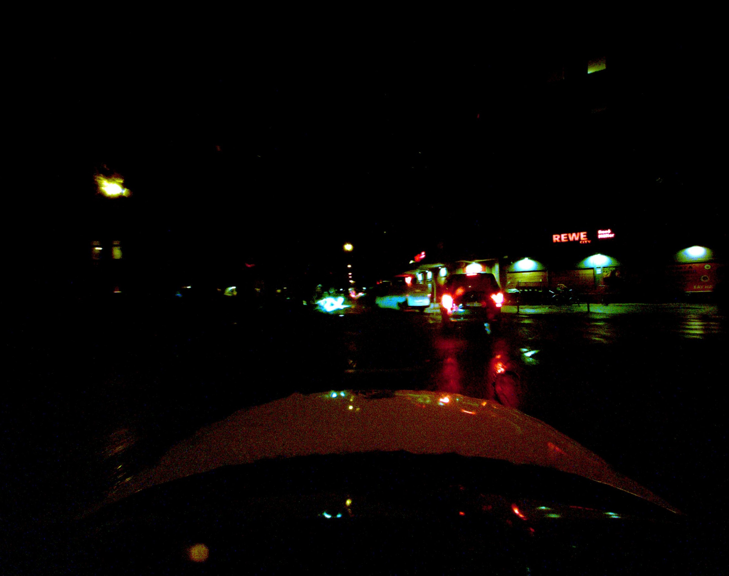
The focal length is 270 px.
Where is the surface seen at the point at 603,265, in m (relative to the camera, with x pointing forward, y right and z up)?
(18.13, 15.55, 1.38)

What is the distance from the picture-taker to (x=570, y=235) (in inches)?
675

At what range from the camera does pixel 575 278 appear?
61.4ft

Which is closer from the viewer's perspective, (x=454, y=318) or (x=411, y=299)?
(x=454, y=318)

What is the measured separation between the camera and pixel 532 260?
1958cm

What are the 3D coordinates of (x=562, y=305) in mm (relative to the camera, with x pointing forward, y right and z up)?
(17552, 12393, -1202)

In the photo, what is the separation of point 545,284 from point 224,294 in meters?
29.7

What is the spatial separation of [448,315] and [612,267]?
53.4ft

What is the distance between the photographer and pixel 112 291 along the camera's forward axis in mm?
26267

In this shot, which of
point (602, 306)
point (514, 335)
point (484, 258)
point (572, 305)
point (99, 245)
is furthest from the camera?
point (99, 245)

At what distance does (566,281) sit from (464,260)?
6747mm

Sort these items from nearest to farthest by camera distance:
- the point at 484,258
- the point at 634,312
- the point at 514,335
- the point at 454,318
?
the point at 514,335 → the point at 454,318 → the point at 634,312 → the point at 484,258

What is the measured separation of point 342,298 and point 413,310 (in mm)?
21705

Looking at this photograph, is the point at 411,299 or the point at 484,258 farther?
the point at 484,258

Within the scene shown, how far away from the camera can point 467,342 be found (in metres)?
8.71

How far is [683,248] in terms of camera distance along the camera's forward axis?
16.7 metres

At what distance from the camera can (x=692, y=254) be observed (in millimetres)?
16601

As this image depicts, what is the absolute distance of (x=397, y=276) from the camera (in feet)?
132

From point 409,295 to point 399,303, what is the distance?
103 centimetres

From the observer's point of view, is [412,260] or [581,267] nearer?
[581,267]

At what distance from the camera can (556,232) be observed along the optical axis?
63.2ft

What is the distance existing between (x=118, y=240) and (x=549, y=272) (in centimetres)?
3767

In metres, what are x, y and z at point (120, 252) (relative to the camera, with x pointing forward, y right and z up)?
(29.83, -27.22, 3.64)
